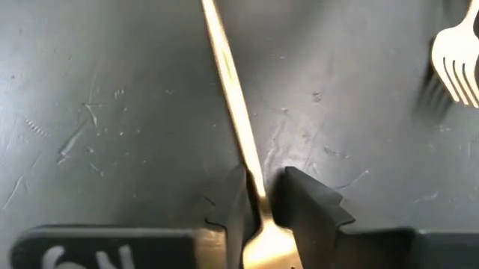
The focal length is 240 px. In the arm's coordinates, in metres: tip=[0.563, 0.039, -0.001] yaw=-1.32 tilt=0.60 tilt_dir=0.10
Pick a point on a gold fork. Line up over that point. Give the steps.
Gold fork: pixel (239, 112)
Spot straight below the gripper: (266, 176)
Error right in the picture ≈ -0.013 m
Error up in the picture ≈ 0.024 m
Picture right, in the arm's axes = (cos(yaw), sin(yaw)) = (cos(-1.32), sin(-1.32)) = (0.248, -0.969)
Picture up, in the arm's axes = (-sin(yaw), cos(yaw)) = (0.969, 0.248)
Move = error right × picture right + error up × picture up = -0.013 × (0.248, -0.969) + 0.024 × (0.969, 0.248) = (0.020, 0.019) m
New position = tip + move = (0.563, 0.039) + (0.020, 0.019) = (0.583, 0.058) m
Length of the move = √(0.020² + 0.019²) = 0.028 m
Lined up before the move (within 0.02 m)? 0.028 ≥ 0.02, so no
